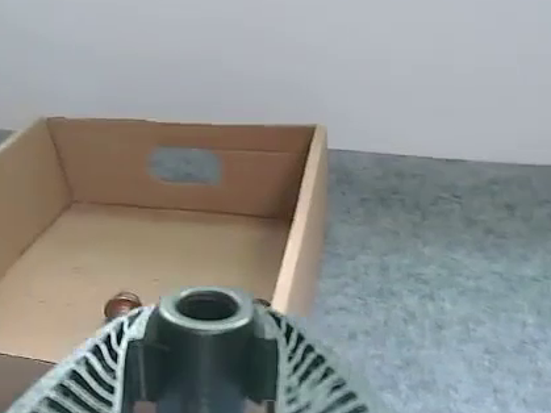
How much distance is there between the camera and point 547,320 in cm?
30.4

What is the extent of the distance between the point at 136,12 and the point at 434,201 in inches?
10.14

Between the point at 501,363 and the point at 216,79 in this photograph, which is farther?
the point at 216,79

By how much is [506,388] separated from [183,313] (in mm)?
203

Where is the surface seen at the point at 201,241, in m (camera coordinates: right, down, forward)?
(-0.047, 0.022, 0.378)

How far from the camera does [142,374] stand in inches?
4.40

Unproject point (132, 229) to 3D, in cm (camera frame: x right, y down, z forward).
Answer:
(-9.5, 1.5, 39.3)

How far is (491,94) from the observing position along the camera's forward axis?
16.41 inches

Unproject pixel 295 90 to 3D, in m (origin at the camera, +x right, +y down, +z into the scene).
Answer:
(0.015, -0.088, 0.449)

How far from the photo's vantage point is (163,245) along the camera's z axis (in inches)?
14.85

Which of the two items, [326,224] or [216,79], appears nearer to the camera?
[326,224]

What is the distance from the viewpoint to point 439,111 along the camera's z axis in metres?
0.432

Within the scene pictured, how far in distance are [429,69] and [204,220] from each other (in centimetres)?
18.7

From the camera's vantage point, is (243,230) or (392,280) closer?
(392,280)

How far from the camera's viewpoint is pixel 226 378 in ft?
0.364

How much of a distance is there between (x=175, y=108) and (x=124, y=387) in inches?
15.72

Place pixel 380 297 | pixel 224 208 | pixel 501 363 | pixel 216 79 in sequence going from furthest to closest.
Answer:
pixel 216 79, pixel 224 208, pixel 380 297, pixel 501 363

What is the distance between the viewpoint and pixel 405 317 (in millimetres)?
311

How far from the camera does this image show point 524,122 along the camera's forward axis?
1.384ft

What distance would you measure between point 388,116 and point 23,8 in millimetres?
296

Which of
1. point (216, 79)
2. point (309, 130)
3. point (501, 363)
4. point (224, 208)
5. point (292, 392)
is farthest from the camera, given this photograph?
point (216, 79)

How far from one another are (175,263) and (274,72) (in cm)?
17.0

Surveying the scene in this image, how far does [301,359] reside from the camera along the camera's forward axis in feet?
0.357
